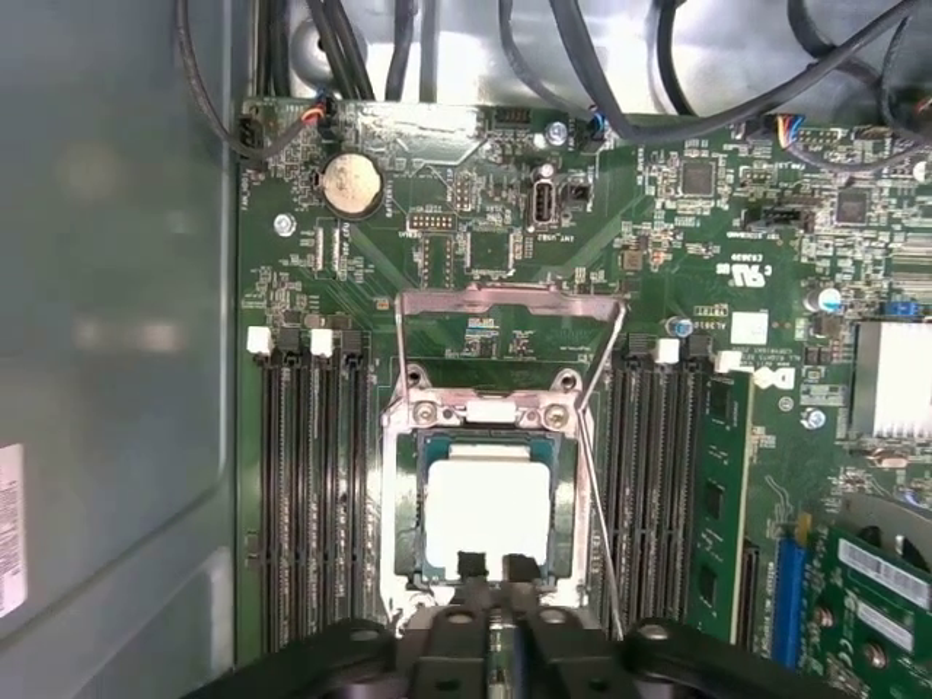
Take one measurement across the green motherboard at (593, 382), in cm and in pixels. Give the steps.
Actual span ~ 22.8 cm
Edge pixels: (238, 382), (852, 382)
Span in pixels = 852 - 238 = 614 px
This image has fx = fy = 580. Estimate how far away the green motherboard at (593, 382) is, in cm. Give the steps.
Depth = focal length * actual span / span in pixels = 580 * 22.8 / 614 = 21.5 cm
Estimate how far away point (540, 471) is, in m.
0.205
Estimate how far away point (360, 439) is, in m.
0.209
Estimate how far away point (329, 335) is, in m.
0.190
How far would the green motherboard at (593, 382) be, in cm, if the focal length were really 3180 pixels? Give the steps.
Depth = focal length * actual span / span in pixels = 3180 * 22.8 / 614 = 118.1 cm
